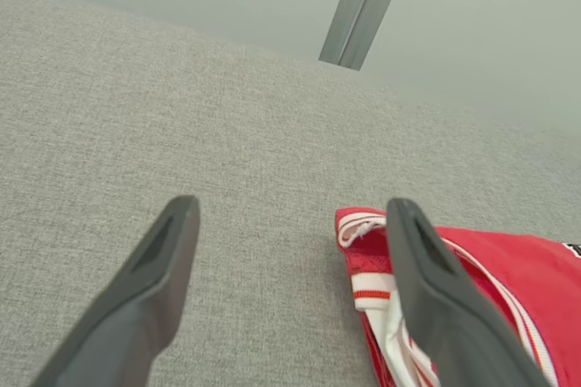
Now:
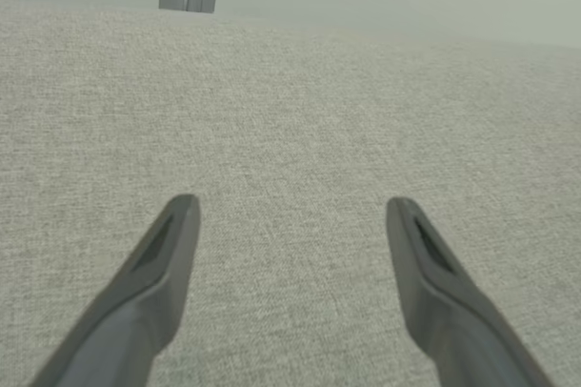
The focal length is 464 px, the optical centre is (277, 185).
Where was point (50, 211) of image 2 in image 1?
[306, 174]
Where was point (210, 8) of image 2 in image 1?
[357, 63]
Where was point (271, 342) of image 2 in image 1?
hidden
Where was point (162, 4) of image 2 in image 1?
[321, 54]
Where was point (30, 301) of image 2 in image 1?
[302, 214]
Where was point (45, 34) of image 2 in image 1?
[284, 72]
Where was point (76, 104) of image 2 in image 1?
[310, 120]
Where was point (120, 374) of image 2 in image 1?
on the gripper
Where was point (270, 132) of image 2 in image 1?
[423, 162]
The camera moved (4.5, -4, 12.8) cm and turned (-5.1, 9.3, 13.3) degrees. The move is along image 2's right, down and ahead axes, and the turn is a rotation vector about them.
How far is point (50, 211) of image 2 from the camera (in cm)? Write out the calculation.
Same point in image 1: (306, 174)
Lens distortion: small
Corrected for the turn = (306, 174) rotated by (5.1, -9.3, -13.3) degrees = (223, 135)
Shift in x = 223 - 50 = 173 px
Pixels from centre = 223 - 277 = -54 px
Depth = (focal length · move right - pixels from centre · move ahead) / shift = (464 · 4.5 - (-54) · 12.8) / 173 = (2088 - (-691.2)) / 173 = 2779.2 / 173 = 16.1 cm
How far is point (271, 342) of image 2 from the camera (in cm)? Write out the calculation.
Same point in image 1: hidden, so can't triangulate
Estimated depth ≈ 14.0 cm
